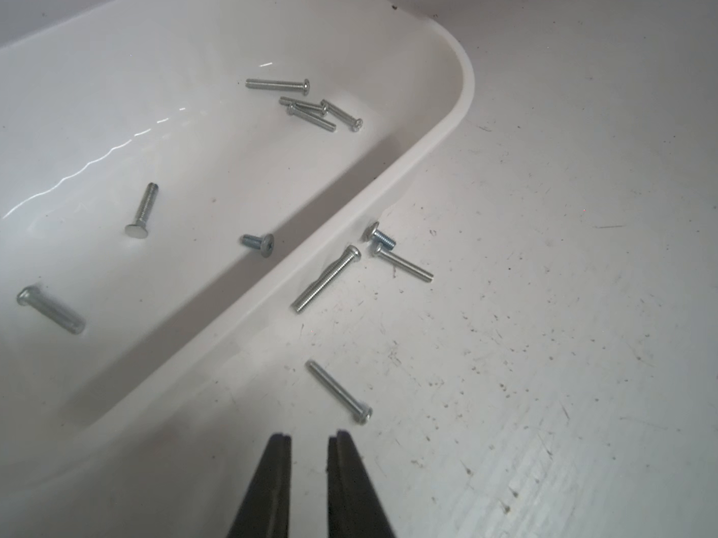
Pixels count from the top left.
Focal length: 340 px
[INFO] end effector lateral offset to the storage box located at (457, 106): 6.1 centimeters to the right
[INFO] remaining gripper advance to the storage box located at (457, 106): 9.0 centimeters
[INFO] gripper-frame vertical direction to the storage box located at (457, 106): up
